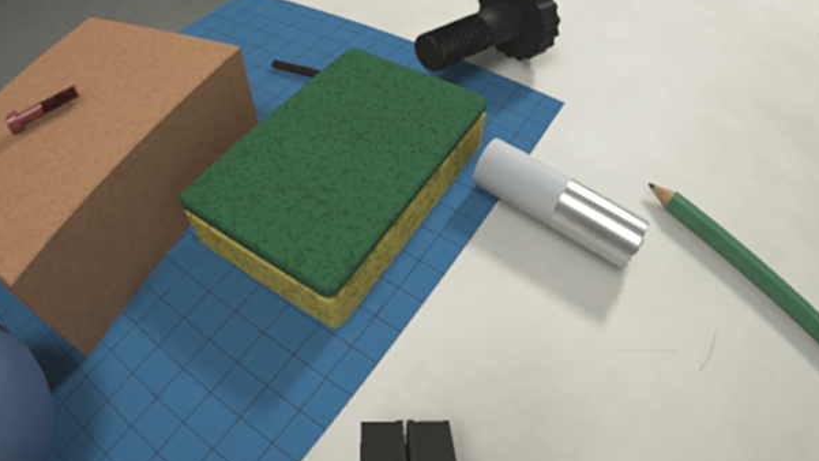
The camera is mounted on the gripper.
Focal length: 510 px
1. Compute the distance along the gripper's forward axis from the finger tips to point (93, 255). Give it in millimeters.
Approx. 39 millimeters.
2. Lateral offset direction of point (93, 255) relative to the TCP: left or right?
Pretty sure it's left.
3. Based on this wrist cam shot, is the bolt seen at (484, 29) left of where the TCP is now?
No.
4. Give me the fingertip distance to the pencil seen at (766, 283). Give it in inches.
Around 6.4 inches to the pencil seen at (766, 283).
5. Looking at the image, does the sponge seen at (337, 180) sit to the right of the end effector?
No.
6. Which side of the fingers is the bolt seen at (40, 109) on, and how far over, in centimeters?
Something like 13.5 centimeters left.
